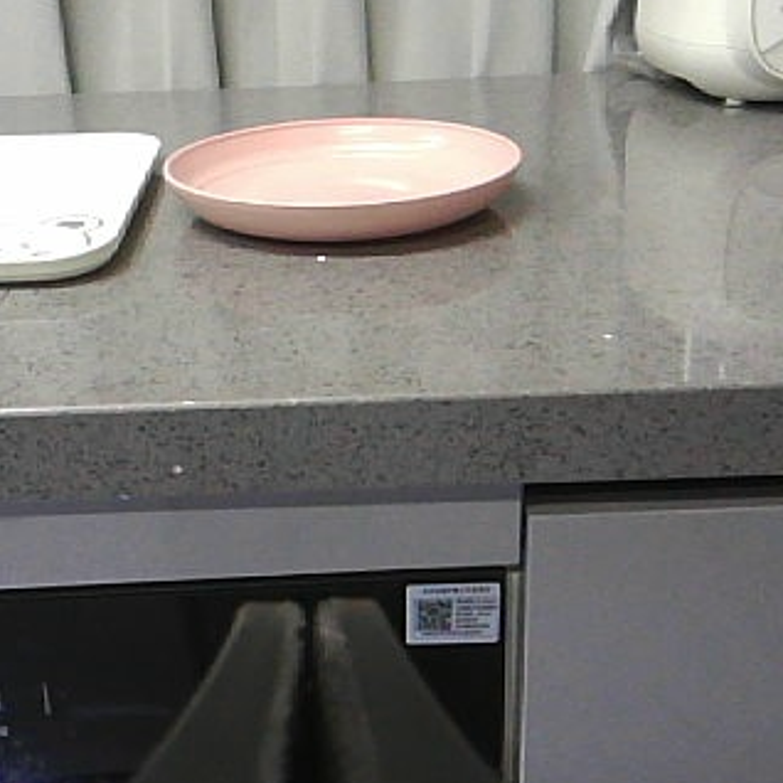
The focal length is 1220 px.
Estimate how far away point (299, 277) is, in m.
0.592
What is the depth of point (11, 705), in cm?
53.5
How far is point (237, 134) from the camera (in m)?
0.754
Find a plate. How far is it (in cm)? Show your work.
Position in the image: (326, 178)
Opposite edges: (166, 179), (510, 179)
Apparent size = 510 - 166 = 344 px
True size ≈ 19.4 cm
Depth = focal length · true size / apparent size = 1220 · 19.4 / 344 = 68.8 cm
